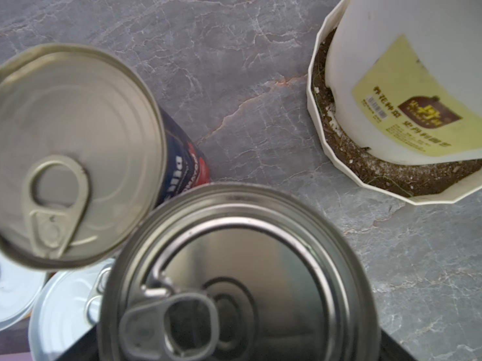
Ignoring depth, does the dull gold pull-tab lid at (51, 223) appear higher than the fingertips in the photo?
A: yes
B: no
A: yes
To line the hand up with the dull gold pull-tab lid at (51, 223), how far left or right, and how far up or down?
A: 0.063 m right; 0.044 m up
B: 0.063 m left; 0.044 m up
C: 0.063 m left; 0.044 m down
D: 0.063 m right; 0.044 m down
B: 0.063 m left; 0.044 m up
